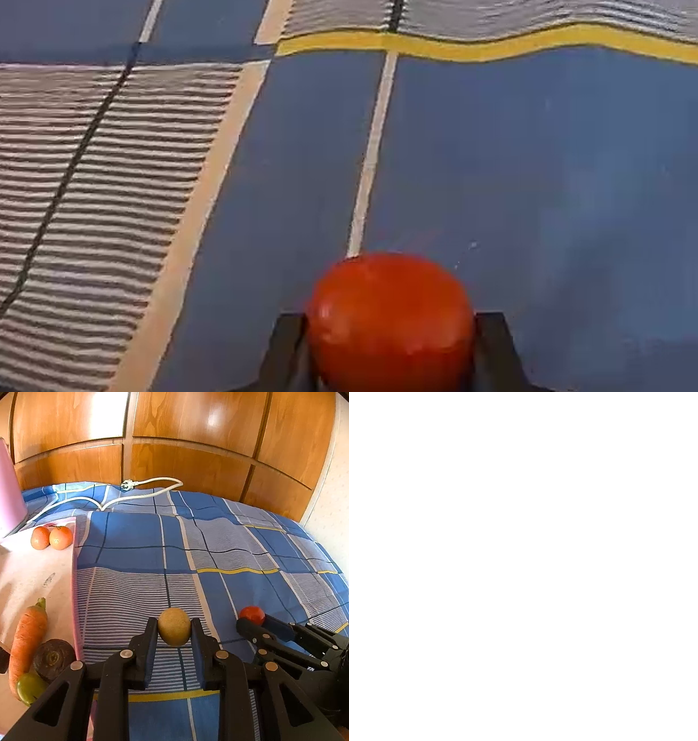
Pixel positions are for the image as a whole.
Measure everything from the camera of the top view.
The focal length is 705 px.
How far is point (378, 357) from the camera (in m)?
0.11
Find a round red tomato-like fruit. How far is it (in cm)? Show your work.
Location: (393, 332)
Endpoints: (308, 336), (474, 336)
Span in the image = 474 − 308 = 166 px
Physical span ≈ 2.7 cm
Distance from the camera = focal length × physical span ÷ span in the image = 705 × 2.7 ÷ 166 = 11.5 cm
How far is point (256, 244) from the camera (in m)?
0.15
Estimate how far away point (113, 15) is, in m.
0.21
